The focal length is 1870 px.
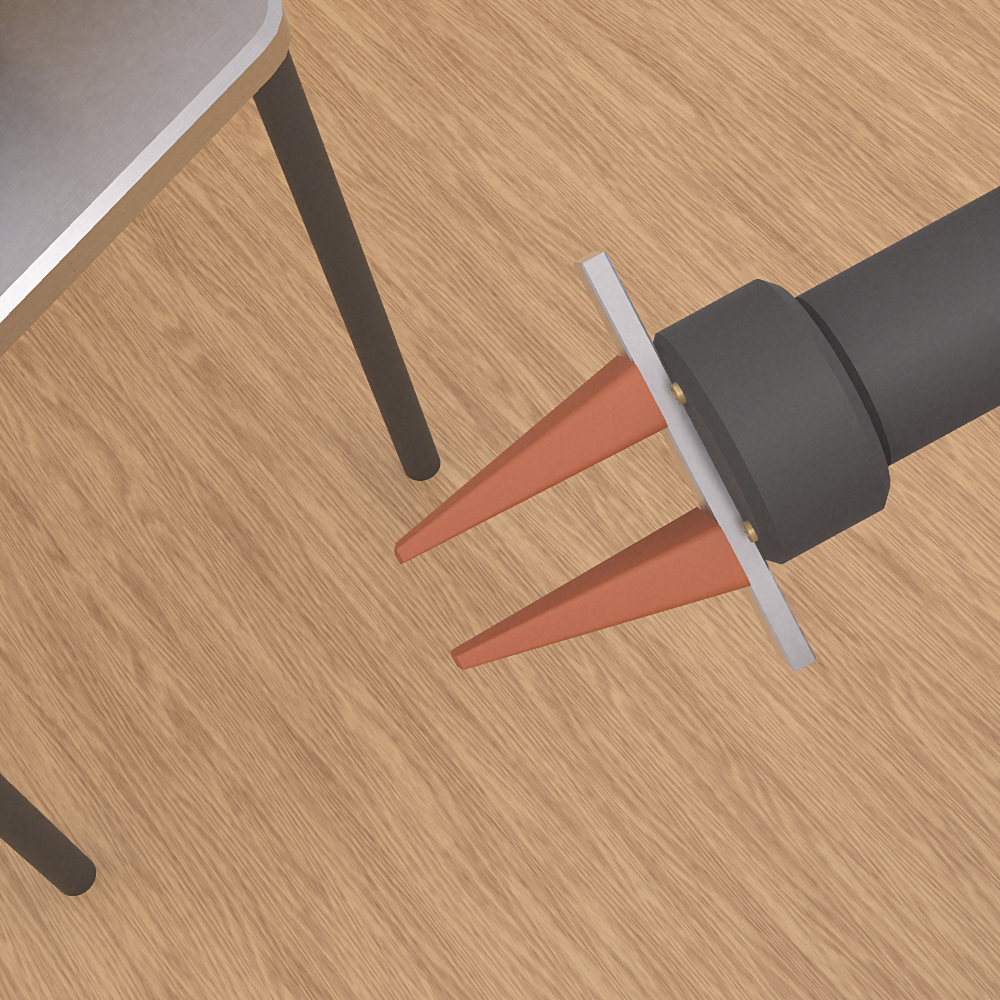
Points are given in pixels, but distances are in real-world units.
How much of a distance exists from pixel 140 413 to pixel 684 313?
42.5 cm

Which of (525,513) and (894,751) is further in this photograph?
(525,513)

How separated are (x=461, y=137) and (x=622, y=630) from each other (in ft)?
1.560

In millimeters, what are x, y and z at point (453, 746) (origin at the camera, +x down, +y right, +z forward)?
(166, -31, 1258)

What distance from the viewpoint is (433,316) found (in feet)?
4.738

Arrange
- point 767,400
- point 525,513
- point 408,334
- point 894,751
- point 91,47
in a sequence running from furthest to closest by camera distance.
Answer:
point 408,334
point 525,513
point 894,751
point 91,47
point 767,400

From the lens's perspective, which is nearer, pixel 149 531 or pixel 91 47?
pixel 91 47

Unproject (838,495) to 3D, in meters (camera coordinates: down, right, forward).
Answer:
(-0.001, 0.071, 0.390)

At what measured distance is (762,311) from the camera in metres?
0.392

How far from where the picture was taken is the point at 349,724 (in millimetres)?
1280

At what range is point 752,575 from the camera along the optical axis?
40.8 cm

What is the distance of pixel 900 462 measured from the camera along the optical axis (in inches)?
51.62

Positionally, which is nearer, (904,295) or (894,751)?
(904,295)

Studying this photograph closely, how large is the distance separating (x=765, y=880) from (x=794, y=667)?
31.40 inches

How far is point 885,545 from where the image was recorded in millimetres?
1281

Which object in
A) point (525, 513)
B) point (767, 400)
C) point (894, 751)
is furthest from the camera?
point (525, 513)

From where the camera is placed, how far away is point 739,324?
0.392 m

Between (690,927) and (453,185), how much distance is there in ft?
2.104

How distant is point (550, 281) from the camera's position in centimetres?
144.2

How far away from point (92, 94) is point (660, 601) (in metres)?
0.665

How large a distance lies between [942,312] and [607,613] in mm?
95

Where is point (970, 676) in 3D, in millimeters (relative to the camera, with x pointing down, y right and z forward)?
(116, 308, 1222)

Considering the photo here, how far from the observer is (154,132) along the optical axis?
3.130 ft
